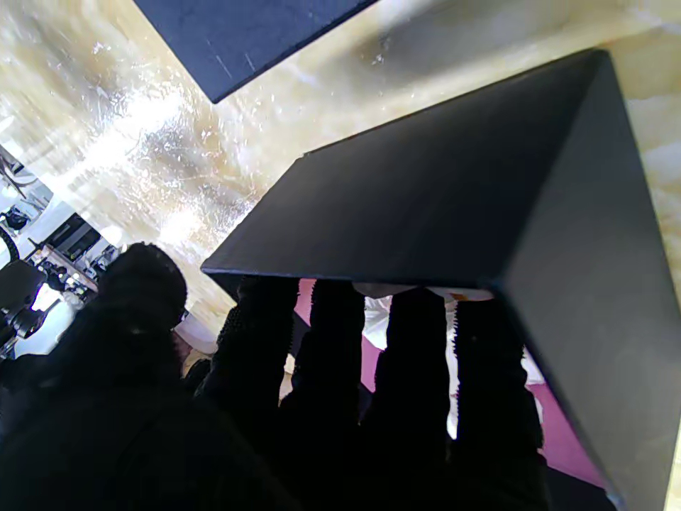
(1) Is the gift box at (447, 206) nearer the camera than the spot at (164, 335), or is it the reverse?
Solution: The spot at (164, 335).
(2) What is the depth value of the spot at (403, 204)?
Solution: 10.1 centimeters.
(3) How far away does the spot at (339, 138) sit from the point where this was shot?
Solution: 17.2 centimeters.
